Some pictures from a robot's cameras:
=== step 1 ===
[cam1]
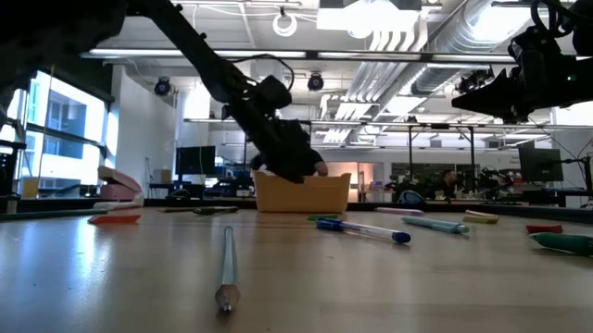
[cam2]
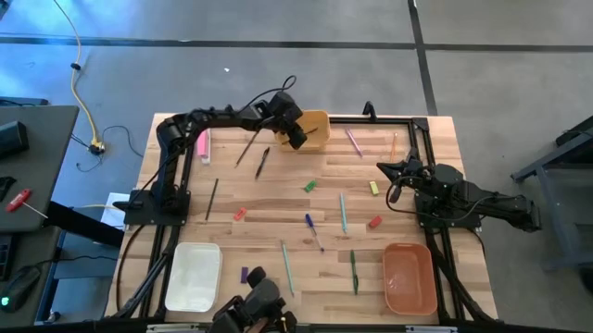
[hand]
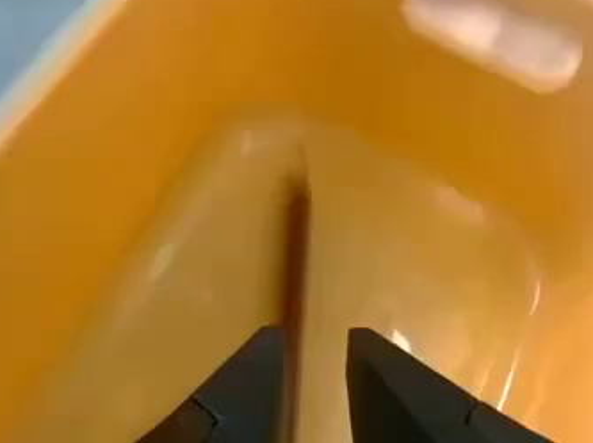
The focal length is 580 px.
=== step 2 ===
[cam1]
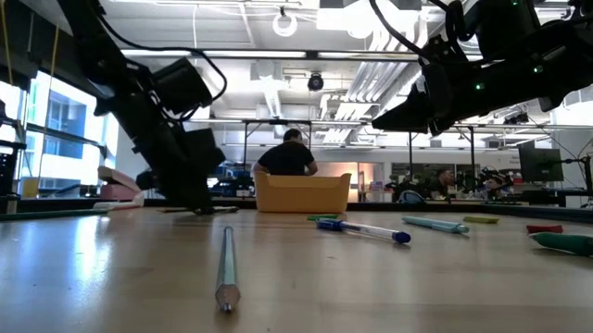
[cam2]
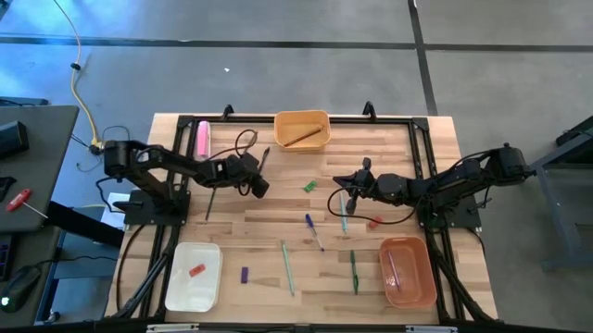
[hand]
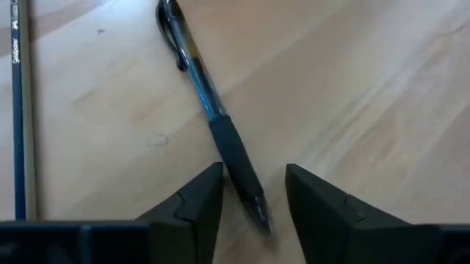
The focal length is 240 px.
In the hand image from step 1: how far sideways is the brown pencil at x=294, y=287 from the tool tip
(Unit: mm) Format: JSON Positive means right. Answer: {"right_mm": -4}
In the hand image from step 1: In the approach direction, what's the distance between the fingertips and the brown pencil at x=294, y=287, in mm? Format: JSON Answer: {"estimate_mm": 65}
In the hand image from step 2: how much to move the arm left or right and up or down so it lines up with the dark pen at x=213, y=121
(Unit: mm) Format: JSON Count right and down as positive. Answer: {"right_mm": -20, "down_mm": -26}
